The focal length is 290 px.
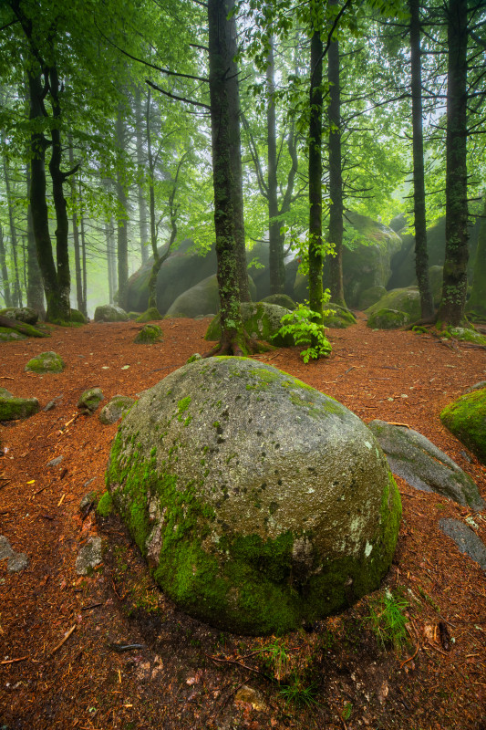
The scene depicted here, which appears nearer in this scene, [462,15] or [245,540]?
[245,540]

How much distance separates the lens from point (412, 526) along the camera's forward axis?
251cm

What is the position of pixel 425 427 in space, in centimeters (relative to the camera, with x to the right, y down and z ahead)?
(239, 82, 379)

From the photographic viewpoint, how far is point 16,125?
25.6 ft

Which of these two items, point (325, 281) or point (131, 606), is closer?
point (131, 606)

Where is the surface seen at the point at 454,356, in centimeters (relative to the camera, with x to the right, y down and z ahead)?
(465, -19, 636)

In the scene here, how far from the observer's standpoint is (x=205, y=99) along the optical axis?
1438 centimetres

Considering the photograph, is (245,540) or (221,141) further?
(221,141)

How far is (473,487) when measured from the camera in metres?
2.94

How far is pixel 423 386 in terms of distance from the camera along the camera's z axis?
4898 millimetres

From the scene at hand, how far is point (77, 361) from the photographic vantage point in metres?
6.57

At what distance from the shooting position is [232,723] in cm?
142

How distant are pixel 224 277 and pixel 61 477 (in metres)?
4.44

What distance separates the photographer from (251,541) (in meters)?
1.79

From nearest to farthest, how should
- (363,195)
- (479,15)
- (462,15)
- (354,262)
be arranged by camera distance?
1. (462,15)
2. (479,15)
3. (363,195)
4. (354,262)

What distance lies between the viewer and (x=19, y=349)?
7.06 m

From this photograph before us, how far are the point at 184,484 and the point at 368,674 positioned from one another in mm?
1487

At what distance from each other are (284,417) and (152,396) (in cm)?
132

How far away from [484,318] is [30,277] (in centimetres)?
1911

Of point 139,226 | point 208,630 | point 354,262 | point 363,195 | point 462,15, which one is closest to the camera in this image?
point 208,630

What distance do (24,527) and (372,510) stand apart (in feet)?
9.43

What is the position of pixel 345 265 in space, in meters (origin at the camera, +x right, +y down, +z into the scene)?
(5.68, -5.55, 16.06)

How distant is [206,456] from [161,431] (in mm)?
537
